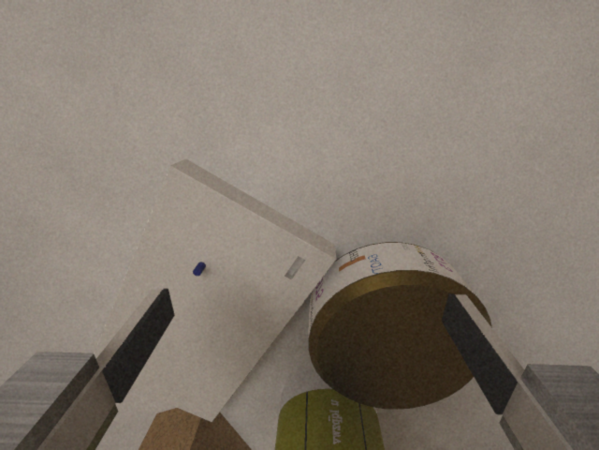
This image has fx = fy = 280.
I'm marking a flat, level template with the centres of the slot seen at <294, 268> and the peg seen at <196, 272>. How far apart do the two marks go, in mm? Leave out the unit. 46
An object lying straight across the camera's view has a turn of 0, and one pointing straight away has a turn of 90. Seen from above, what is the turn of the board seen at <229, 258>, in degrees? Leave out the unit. 59
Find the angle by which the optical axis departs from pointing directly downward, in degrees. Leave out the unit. 23
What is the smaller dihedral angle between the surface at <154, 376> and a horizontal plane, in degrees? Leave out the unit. 0
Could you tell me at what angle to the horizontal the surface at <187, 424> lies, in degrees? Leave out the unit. 90
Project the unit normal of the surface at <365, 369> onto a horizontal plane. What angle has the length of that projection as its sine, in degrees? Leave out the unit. 0
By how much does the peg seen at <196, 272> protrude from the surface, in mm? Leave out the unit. 6
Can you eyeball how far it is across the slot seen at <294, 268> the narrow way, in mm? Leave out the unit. 4
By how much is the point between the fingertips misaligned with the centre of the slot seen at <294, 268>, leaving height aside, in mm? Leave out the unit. 13
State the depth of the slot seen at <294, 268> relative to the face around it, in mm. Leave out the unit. 4
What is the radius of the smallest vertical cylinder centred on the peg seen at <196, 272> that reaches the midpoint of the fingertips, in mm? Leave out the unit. 54
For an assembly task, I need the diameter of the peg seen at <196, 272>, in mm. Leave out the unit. 4
